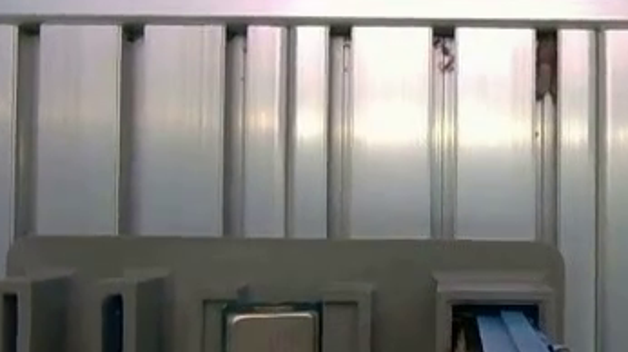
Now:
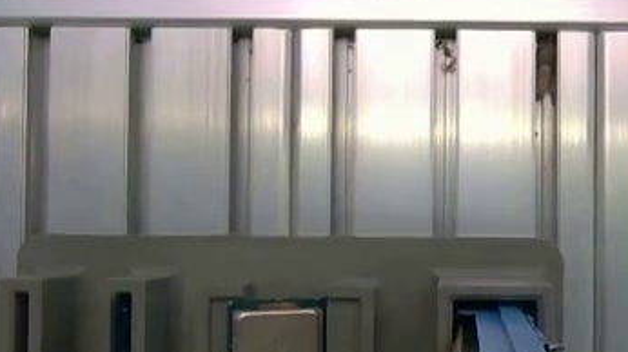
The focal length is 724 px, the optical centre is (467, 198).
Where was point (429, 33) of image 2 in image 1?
[427, 31]
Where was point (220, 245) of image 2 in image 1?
[213, 247]
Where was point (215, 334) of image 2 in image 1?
[208, 338]
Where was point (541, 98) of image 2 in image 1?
[542, 98]
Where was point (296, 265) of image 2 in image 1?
[292, 267]
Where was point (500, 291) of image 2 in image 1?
[500, 295]
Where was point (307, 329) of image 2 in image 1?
[303, 332]
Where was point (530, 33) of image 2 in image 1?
[530, 31]
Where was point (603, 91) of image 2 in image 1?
[604, 90]
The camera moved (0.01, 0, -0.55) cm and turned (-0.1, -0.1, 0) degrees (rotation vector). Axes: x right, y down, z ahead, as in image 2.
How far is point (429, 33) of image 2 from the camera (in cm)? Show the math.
Match in image 1: (427, 31)
Lens distortion: small
Without the rotation = (427, 31) rotated by (0.1, 0.1, 0) degrees = (428, 30)
Parallax in y = 30 - 33 = -3 px, too small to triangulate
Depth ≈ 28.6 cm
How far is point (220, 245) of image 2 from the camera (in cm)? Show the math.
Match in image 1: (213, 247)
Lens distortion: small
Without the rotation = (213, 247) rotated by (0.1, 0.1, 0) degrees = (214, 246)
Parallax in x = 214 - 220 = -6 px, too small to triangulate
Depth ≈ 27.3 cm
